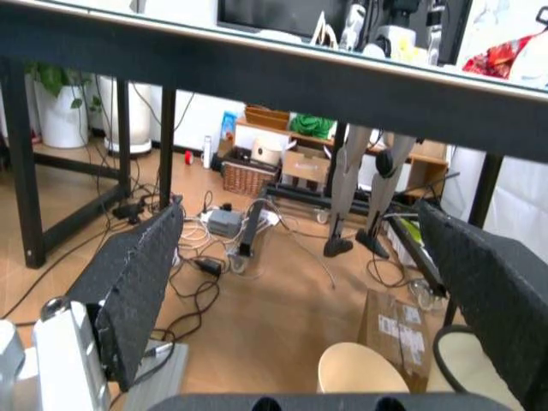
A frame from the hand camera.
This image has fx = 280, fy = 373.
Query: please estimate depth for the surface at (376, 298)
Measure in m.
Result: 1.029 m
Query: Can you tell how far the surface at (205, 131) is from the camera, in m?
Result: 2.734 m
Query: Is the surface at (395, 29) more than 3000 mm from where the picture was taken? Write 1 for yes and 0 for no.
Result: 0
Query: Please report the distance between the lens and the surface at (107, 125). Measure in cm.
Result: 230.3 cm
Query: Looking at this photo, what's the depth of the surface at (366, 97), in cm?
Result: 25.0 cm
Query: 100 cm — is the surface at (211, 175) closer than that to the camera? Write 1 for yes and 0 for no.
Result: 0
